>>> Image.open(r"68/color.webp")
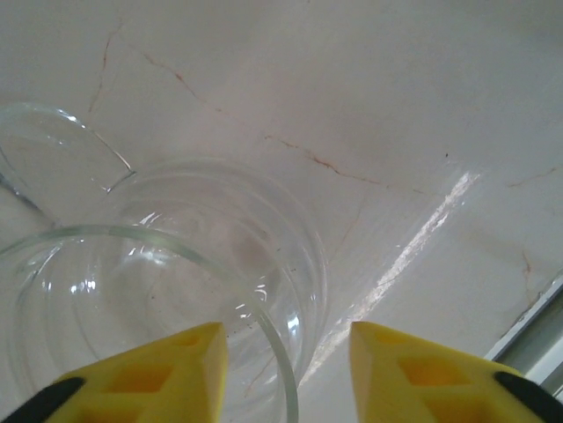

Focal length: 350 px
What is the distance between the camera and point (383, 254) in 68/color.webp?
16.1 cm
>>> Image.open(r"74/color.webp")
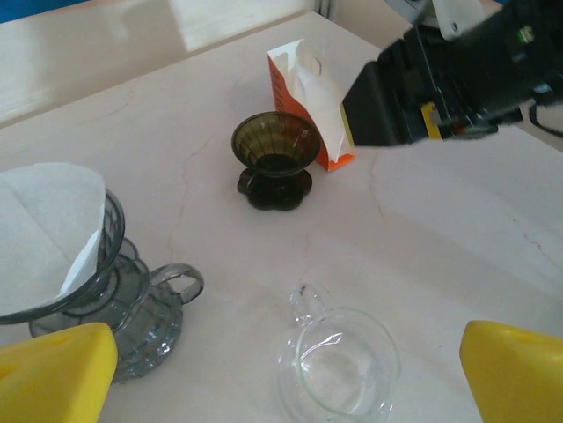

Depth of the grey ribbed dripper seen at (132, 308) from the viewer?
27.4 cm
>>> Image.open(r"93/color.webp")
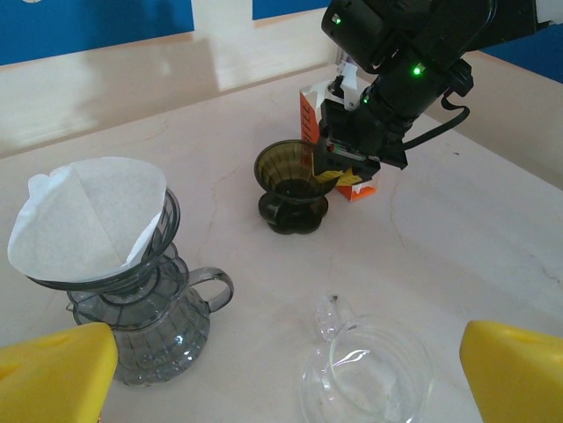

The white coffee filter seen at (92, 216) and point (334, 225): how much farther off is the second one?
21.9 cm
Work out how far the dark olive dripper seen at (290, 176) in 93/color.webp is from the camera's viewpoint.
47.9 cm
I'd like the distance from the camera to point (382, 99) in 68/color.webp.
15.3 cm
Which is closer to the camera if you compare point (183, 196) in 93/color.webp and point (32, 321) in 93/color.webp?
point (32, 321) in 93/color.webp
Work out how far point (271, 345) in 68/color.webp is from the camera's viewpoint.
16.6 cm
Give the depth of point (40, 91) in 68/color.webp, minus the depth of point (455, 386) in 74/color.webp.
-17.5 cm
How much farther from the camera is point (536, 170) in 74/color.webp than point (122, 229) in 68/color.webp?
34.7 cm
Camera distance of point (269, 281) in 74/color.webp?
39.2 cm
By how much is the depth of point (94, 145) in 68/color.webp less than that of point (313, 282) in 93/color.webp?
25.6 cm
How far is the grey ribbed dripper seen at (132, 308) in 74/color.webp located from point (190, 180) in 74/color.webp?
23.6 cm
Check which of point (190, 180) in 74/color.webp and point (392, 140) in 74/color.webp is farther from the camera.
point (190, 180) in 74/color.webp
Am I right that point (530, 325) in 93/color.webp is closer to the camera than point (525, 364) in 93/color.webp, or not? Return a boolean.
false
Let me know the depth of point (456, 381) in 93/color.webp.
34.4 cm
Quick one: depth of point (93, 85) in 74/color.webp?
59.3 cm
